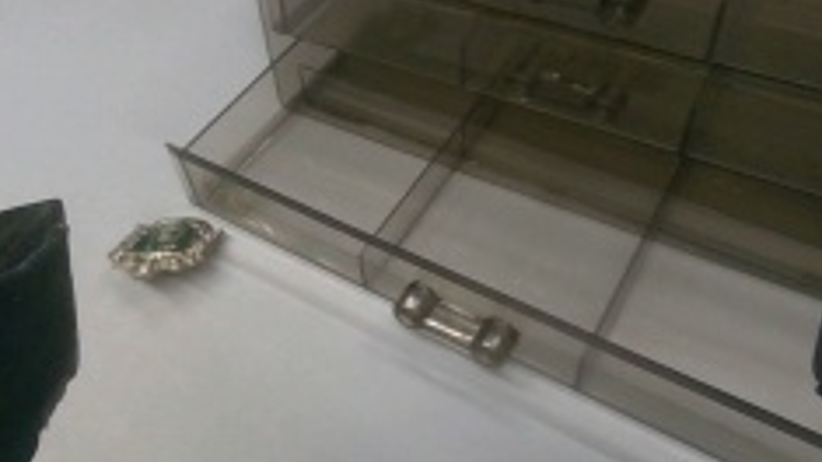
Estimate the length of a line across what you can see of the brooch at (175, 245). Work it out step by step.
Physical size: about 3.6 cm
Endpoints: (109, 254), (216, 241)
Apparent size = sqrt((216 - 109)^2 + (254 - 241)^2) = 108 px
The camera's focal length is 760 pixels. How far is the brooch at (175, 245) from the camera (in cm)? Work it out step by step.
Distance from the camera = focal length * physical size / apparent size = 760 * 3.6 / 108 = 25.3 cm
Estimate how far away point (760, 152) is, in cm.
20.8
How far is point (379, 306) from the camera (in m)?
0.24
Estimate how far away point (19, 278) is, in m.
0.07
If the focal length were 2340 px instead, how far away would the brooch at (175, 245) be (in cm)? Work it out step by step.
Distance from the camera = focal length * physical size / apparent size = 2340 * 3.6 / 108 = 78.0 cm
